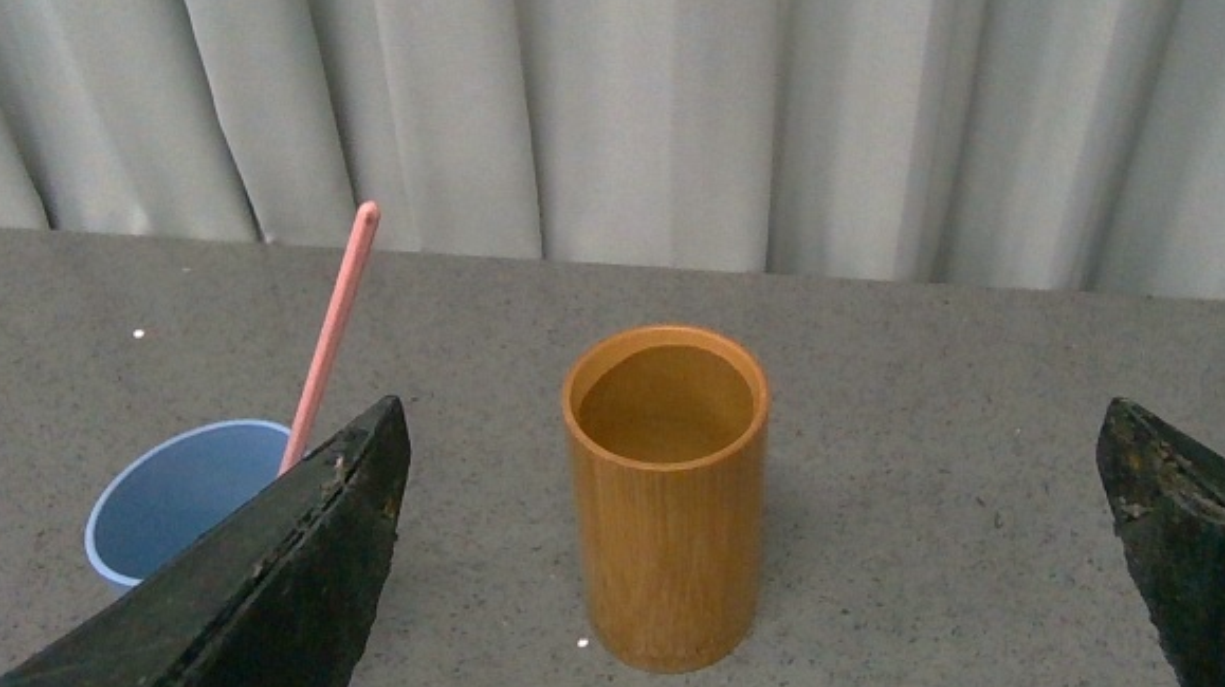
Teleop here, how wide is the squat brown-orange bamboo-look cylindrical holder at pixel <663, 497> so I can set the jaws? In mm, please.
around 74 millimetres
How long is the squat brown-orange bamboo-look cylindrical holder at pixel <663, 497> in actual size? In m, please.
around 0.152 metres
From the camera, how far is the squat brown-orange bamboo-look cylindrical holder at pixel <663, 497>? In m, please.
around 0.309 metres
